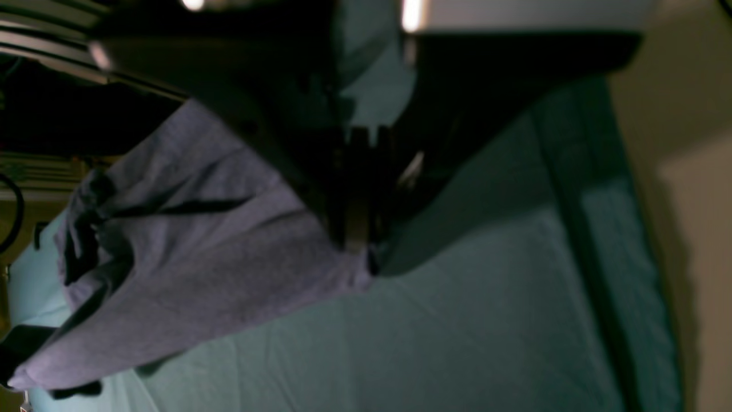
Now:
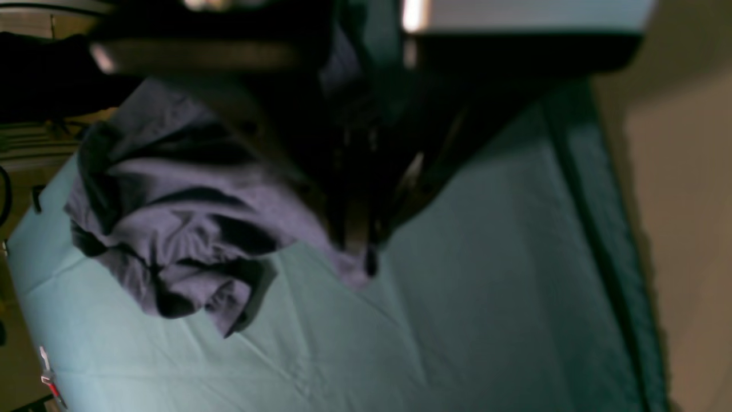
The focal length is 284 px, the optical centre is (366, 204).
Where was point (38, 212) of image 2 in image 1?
[36, 248]
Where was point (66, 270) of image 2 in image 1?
[47, 313]
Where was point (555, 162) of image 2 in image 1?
[599, 337]
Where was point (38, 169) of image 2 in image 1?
[55, 202]
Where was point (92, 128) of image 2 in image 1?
[89, 177]
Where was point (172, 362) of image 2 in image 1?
out of view
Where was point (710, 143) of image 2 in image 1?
out of view
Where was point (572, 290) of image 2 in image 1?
out of view
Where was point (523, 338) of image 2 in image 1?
out of view
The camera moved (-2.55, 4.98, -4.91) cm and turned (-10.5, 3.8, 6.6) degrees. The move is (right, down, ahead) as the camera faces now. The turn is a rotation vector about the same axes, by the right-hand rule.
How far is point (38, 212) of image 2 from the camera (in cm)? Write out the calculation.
In image 1: (36, 248)
Lens distortion: too large to triangulate
Depth by eye ≈ 69.2 cm
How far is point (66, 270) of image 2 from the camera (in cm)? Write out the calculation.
In image 1: (47, 313)
Lens distortion: too large to triangulate
Depth by eye ≈ 66.4 cm
